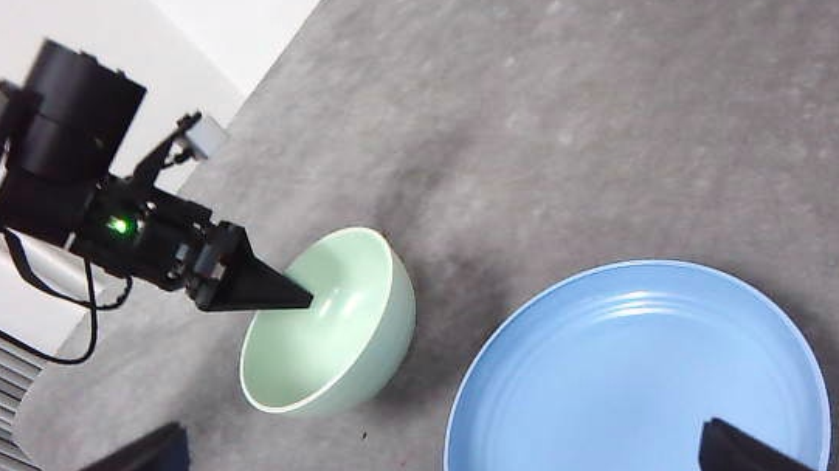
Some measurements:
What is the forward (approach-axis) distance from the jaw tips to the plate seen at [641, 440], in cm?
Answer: Counting only the direction the gripper points, the plate seen at [641, 440] is ahead of the jaw tips by 20.6 centimeters.
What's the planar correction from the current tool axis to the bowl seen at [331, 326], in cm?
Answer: To line the gripper up with the bowl seen at [331, 326] in its own frame, it should move 8.3 centimeters left and 15.0 centimeters down.
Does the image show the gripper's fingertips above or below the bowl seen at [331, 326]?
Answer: The gripper's fingertips appear below the bowl seen at [331, 326] in the image.
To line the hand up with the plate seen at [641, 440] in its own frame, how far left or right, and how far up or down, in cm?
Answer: The sideways and vertical offset from the gripper's axis to the plate seen at [641, 440] is 10.3 centimeters right and 14.2 centimeters down.
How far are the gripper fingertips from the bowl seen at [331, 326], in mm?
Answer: Distance from the claw tips to the bowl seen at [331, 326] is estimated at 401 millimeters.
